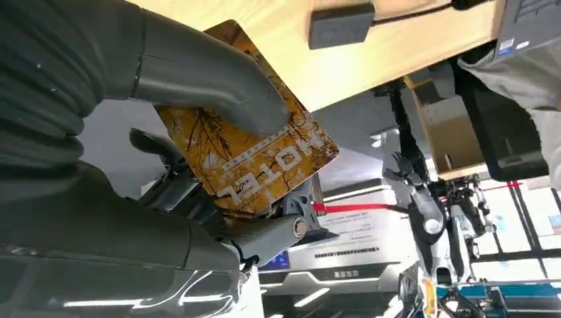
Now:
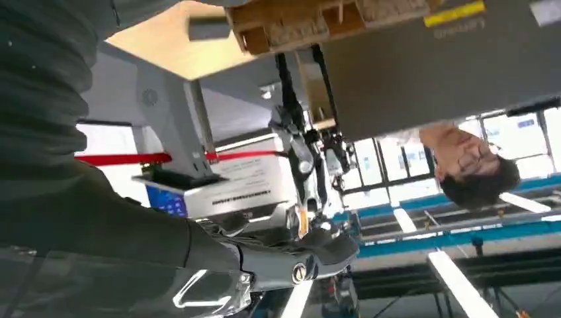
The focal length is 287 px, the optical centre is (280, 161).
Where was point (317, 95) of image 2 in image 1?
[443, 141]
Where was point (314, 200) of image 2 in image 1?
[447, 270]
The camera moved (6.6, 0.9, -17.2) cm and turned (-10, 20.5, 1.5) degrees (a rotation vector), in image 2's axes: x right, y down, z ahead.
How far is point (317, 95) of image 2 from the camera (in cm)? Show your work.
Same point in image 1: (443, 141)
Lens distortion: small
Corrected for the turn = (443, 141) rotated by (10, -20.5, -1.5) degrees = (327, 92)
Disparity in x = 327 − 317 = 10 px
Pixels from centre = 327 − 280 = 47 px
Depth = (focal length × move right − pixels from centre × move ahead) ÷ disparity = (287 × 6.6 − 47 × (-17.2)) ÷ 10 = (1894.2 − (-808.4)) ÷ 10 = 2702.6 ÷ 10 = 270.3 cm
